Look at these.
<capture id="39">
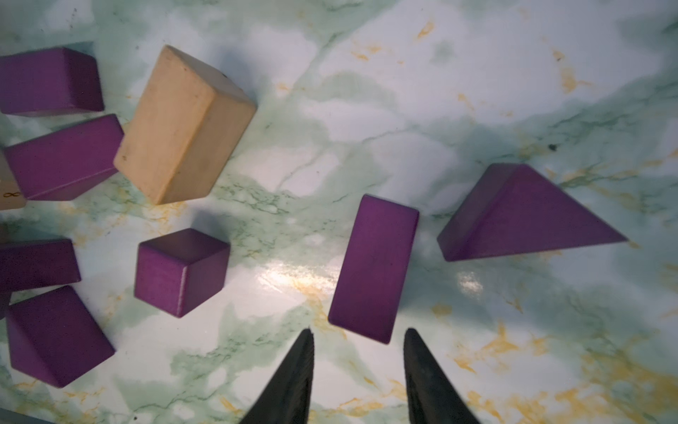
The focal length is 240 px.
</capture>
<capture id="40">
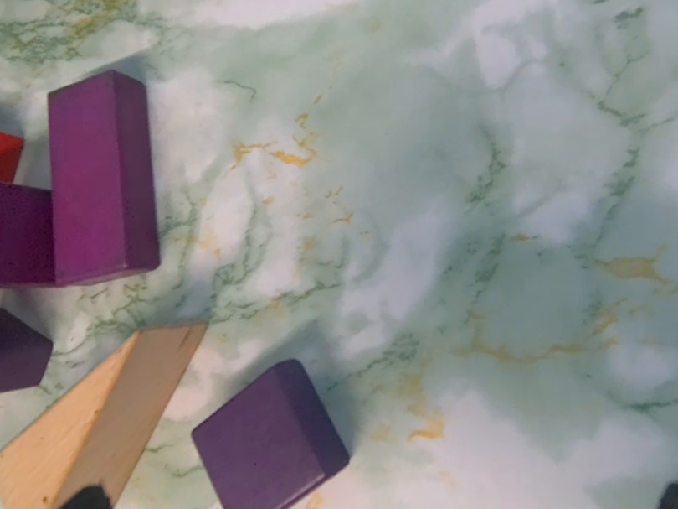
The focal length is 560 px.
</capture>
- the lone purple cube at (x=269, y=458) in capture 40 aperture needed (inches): 1.3
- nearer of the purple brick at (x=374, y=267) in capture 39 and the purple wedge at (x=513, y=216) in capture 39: purple wedge
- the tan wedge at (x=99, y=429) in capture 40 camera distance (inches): 5.7
